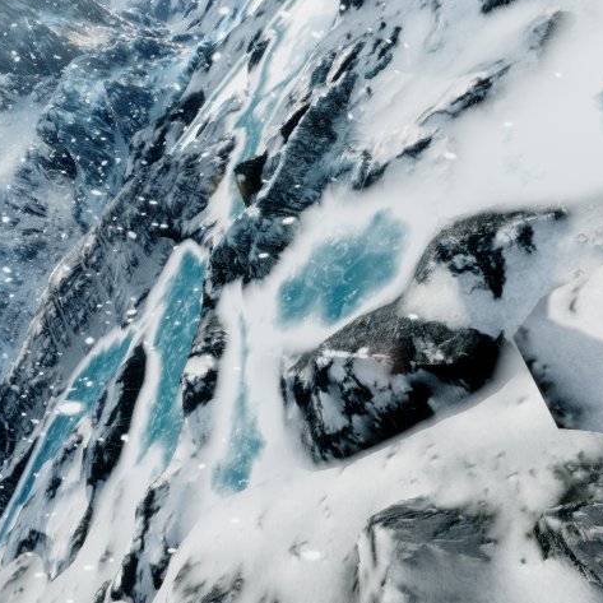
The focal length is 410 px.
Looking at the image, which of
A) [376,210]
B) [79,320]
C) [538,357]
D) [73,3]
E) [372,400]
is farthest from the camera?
[73,3]

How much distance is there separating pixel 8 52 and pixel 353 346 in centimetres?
4238

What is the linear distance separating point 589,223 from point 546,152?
1.19 m

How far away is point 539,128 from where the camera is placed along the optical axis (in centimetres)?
391

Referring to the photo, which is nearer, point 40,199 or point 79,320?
point 79,320

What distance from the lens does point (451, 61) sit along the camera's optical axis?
5.09 m

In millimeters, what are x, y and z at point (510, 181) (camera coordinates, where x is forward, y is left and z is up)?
(3897, -2018, 1173)

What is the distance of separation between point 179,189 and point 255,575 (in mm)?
8808

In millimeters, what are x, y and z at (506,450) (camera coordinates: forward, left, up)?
(2710, -1296, -929)

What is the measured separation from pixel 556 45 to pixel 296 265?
3.95 metres

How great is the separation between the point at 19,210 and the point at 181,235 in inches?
758

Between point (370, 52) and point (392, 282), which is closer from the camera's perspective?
point (392, 282)

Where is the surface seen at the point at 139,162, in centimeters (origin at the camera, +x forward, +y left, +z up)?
(1744, 720, 621)

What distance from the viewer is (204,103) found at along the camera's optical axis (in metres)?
15.6

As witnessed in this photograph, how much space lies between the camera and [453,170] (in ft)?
14.3

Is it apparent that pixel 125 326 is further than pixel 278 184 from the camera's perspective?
Yes

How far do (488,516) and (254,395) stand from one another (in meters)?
3.46

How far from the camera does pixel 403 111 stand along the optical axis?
545cm

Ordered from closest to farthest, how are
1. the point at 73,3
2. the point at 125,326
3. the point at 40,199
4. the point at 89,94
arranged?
the point at 125,326 < the point at 89,94 < the point at 40,199 < the point at 73,3

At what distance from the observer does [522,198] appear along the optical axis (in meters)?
3.67

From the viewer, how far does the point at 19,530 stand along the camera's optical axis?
8.65 m

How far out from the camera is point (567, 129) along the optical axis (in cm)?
375

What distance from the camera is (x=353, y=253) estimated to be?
212 inches
